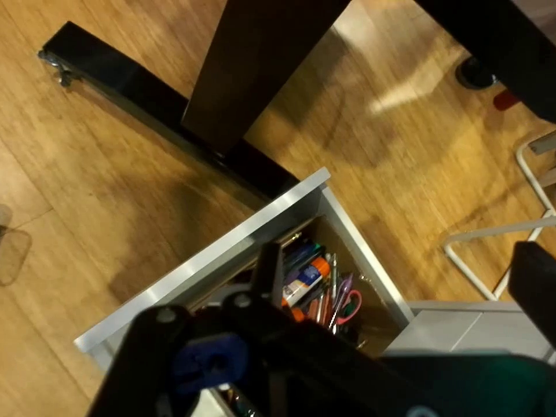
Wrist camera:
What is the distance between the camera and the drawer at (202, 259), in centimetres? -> about 47.2 centimetres
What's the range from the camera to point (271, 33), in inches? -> about 17.5 inches
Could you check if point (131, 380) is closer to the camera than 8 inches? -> yes
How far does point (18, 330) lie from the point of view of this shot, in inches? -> about 31.2 inches
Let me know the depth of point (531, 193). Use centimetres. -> about 131.5 centimetres
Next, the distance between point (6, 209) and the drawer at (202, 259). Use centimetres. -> about 54.4 centimetres
